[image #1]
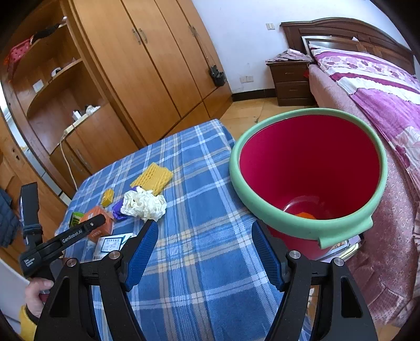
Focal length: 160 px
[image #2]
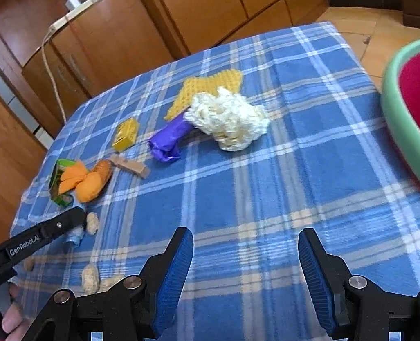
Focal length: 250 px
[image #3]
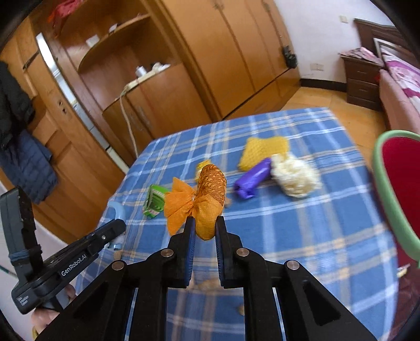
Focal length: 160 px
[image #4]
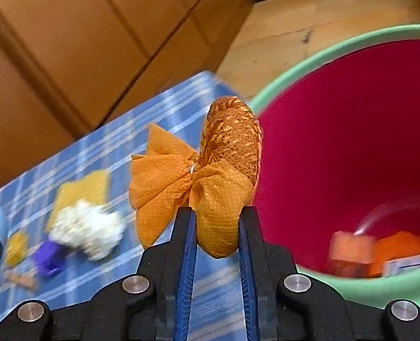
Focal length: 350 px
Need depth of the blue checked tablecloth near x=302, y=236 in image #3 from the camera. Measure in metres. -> Around 0.16 m
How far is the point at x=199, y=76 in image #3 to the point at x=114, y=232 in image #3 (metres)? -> Around 0.83 m
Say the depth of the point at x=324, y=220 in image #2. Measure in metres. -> Around 0.15 m
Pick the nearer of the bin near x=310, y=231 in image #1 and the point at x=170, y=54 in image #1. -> The bin near x=310, y=231 in image #1
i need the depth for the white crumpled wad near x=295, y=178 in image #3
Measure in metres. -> Around 0.18 m
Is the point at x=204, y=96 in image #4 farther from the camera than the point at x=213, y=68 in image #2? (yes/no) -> Yes
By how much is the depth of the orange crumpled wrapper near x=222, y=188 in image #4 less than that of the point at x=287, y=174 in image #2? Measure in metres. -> 0.06 m
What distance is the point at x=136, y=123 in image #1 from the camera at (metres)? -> Around 0.88 m
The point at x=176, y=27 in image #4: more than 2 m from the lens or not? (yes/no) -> No
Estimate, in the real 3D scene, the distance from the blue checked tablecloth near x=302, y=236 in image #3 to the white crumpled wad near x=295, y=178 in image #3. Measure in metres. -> Around 0.07 m
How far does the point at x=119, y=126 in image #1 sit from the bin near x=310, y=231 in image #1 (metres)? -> Around 1.02 m
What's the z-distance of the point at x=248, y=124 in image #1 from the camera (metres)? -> Around 1.49 m
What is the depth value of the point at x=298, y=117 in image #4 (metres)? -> Around 0.33 m
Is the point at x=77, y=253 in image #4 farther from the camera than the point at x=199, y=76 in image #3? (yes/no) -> No
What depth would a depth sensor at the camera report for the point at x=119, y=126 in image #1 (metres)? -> Around 0.85 m
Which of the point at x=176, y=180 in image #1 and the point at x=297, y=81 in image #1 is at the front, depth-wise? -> The point at x=176, y=180 in image #1
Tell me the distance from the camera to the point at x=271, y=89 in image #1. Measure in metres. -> Around 1.73 m
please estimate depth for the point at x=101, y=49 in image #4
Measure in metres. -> Around 1.08 m
